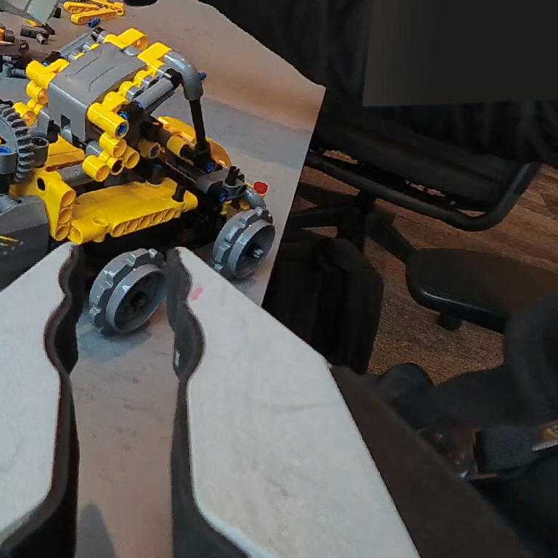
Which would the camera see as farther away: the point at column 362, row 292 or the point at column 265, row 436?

The point at column 362, row 292.

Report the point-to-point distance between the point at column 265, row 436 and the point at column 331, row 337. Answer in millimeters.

Approx. 832 millimeters.

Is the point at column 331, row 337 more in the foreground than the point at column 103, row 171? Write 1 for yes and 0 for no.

0

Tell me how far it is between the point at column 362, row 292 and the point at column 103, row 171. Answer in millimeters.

Approx. 696 millimeters.

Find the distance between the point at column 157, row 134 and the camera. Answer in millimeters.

Approx. 252 millimeters.

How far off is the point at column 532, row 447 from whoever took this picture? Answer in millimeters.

Approx. 243 millimeters.

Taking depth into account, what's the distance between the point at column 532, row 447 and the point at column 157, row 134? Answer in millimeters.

Approx. 190 millimeters.

